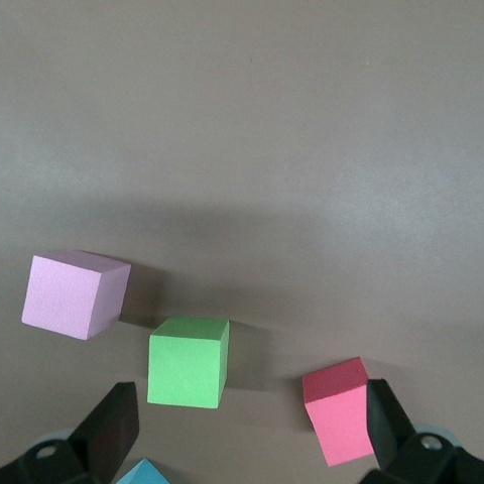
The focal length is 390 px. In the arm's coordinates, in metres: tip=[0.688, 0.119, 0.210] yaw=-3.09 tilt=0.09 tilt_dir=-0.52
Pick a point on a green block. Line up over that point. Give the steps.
Green block: pixel (188, 347)
Going straight down, the gripper lands at: (282, 291)
Offset right in the image ≈ -0.077 m
Offset up in the image ≈ -0.037 m
Image right, in the arm's axes = (cos(yaw), sin(yaw)) = (cos(-3.09), sin(-3.09)) = (-0.999, -0.052)
Image up, in the arm's axes = (-sin(yaw), cos(yaw)) = (0.052, -0.999)
Move = offset right × image right + offset up × image up = -0.077 × (-0.999, -0.052) + (-0.037) × (0.052, -0.999) = (0.075, 0.041) m
Goal = tip + move = (0.688, 0.119) + (0.075, 0.041) = (0.763, 0.160) m
Length of the move = √(0.075² + 0.041²) = 0.085 m
Lined up before the move (within 0.02 m)? 0.085 ≥ 0.02, so no
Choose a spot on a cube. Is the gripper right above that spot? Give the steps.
Cube: pixel (140, 469)
Going straight down, the gripper lands at: (282, 291)
Offset right in the image ≈ -0.143 m
Offset up in the image ≈ -0.179 m
Image right, in the arm's axes = (cos(yaw), sin(yaw)) = (cos(-3.09), sin(-3.09)) = (-0.999, -0.052)
Image up, in the arm's axes = (-sin(yaw), cos(yaw)) = (0.052, -0.999)
Move = offset right × image right + offset up × image up = -0.143 × (-0.999, -0.052) + (-0.179) × (0.052, -0.999) = (0.134, 0.186) m
Goal = tip + move = (0.688, 0.119) + (0.134, 0.186) = (0.822, 0.305) m
Length of the move = √(0.134² + 0.186²) = 0.229 m
Lined up (within 0.02 m)? 0.229 ≥ 0.02, so no
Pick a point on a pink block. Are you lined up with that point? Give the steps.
Pink block: pixel (76, 286)
Going straight down, the gripper lands at: (282, 291)
Offset right in the image ≈ -0.169 m
Offset up in the image ≈ 0.015 m
Image right, in the arm's axes = (cos(yaw), sin(yaw)) = (cos(-3.09), sin(-3.09)) = (-0.999, -0.052)
Image up, in the arm's axes = (-sin(yaw), cos(yaw)) = (0.052, -0.999)
Move = offset right × image right + offset up × image up = -0.169 × (-0.999, -0.052) + 0.015 × (0.052, -0.999) = (0.170, -0.006) m
Goal = tip + move = (0.688, 0.119) + (0.170, -0.006) = (0.858, 0.113) m
Length of the move = √(0.170² + (-0.006)²) = 0.170 m
Lined up (within 0.02 m)? 0.170 ≥ 0.02, so no
